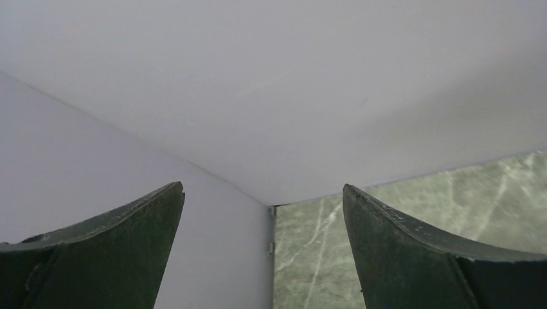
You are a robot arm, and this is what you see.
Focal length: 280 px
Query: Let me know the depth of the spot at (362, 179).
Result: 50.7 cm.
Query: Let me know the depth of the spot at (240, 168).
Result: 51.6 cm.
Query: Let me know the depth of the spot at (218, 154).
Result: 47.7 cm.
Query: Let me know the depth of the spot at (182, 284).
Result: 42.7 cm.
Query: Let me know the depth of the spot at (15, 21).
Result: 26.9 cm.
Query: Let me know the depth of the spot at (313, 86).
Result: 32.5 cm.
